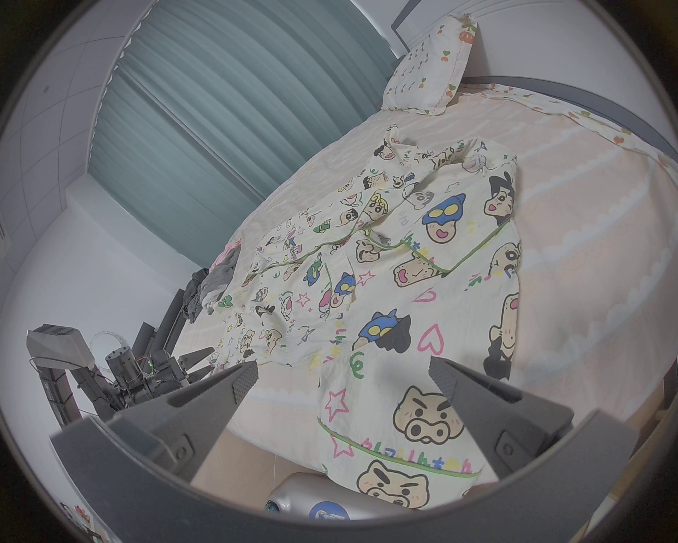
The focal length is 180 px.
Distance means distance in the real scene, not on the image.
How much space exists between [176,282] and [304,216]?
2636 millimetres

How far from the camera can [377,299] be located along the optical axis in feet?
0.595

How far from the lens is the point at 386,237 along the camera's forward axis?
241 millimetres

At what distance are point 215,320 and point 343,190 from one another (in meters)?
0.561

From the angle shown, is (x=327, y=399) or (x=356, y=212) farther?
(x=356, y=212)

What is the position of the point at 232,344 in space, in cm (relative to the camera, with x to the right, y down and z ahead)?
(-22.5, 15.5, 34.1)

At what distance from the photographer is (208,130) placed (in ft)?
3.718

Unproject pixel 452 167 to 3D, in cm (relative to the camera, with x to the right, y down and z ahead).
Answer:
(16.1, -14.7, 21.1)

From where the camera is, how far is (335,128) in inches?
48.47

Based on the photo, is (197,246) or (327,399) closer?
(327,399)

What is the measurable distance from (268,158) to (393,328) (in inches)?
69.10

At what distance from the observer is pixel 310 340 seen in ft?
0.622

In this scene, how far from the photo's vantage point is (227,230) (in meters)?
1.948

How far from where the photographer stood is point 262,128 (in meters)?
1.197

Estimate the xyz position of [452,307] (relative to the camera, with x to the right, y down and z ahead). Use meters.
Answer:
(0.088, 0.028, 0.126)

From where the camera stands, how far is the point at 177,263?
6.781ft

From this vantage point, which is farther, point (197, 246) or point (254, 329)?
point (197, 246)

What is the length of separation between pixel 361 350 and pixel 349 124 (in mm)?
1630

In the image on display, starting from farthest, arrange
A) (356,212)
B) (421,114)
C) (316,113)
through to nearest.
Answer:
(316,113), (421,114), (356,212)

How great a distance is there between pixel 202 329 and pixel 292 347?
0.613m

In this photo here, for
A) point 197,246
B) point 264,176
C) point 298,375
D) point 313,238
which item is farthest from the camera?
point 197,246

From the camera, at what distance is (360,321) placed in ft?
0.583

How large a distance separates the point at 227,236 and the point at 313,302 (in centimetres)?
225.2
